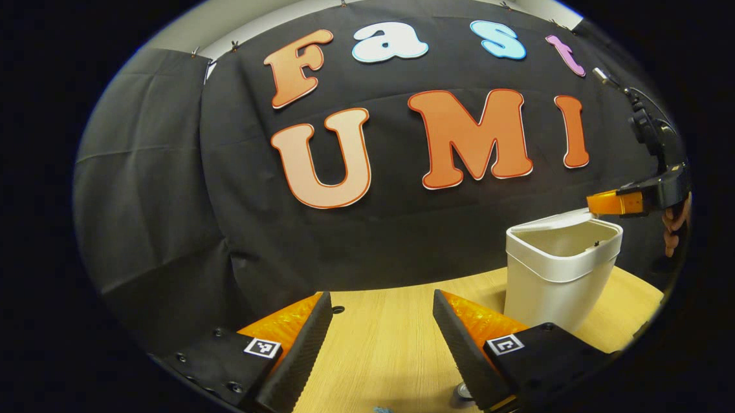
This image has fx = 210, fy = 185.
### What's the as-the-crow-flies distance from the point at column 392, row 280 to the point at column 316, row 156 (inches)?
As the crow flies, the point at column 392, row 280 to the point at column 316, row 156 is 20.1 in.

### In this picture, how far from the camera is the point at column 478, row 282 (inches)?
The picture puts the point at column 478, row 282 at a depth of 22.2 in.

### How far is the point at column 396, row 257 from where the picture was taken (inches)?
The point at column 396, row 257 lies at roughly 24.8 in from the camera.

